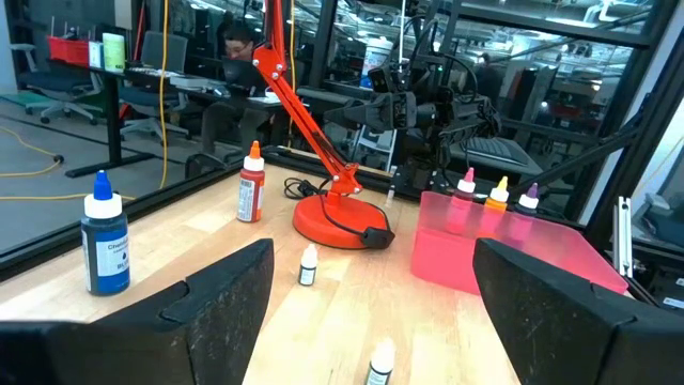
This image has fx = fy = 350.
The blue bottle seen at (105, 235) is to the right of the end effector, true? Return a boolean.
false

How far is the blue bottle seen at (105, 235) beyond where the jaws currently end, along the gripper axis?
0.177 meters

